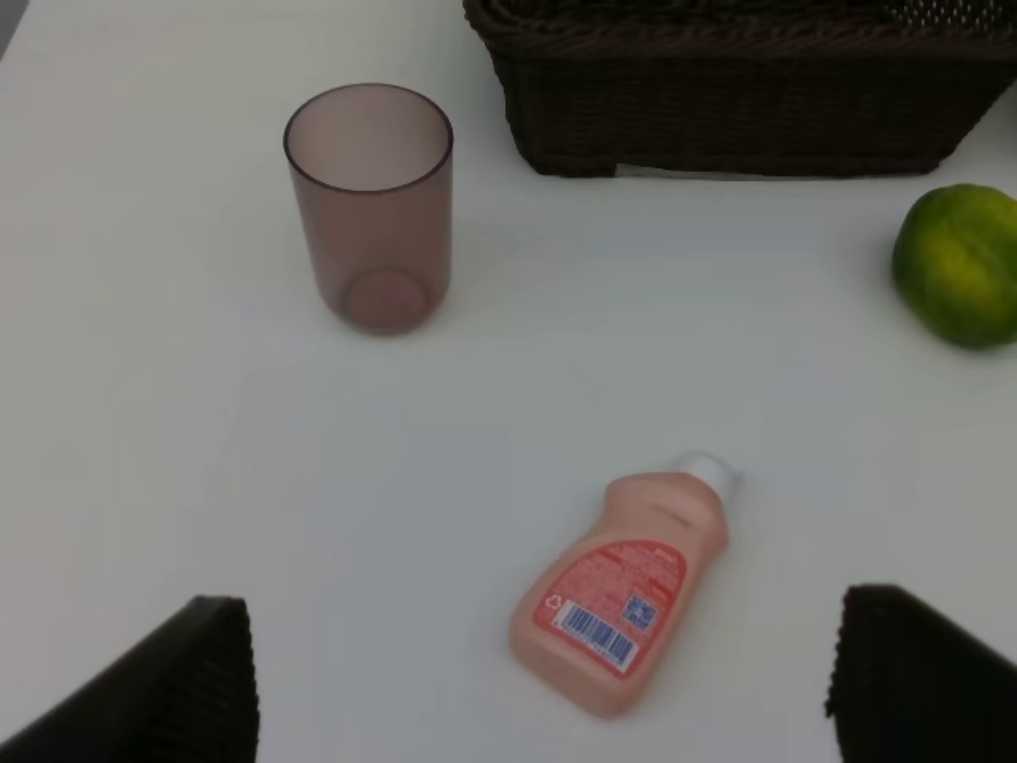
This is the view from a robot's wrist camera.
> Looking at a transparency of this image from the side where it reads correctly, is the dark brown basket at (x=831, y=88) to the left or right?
Right
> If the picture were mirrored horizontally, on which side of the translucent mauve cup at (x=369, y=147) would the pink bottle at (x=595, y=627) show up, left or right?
Left
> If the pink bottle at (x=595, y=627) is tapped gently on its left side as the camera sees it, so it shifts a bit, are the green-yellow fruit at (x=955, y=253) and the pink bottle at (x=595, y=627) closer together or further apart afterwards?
Closer together
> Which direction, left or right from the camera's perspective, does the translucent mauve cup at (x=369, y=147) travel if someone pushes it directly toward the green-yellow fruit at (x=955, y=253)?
Right
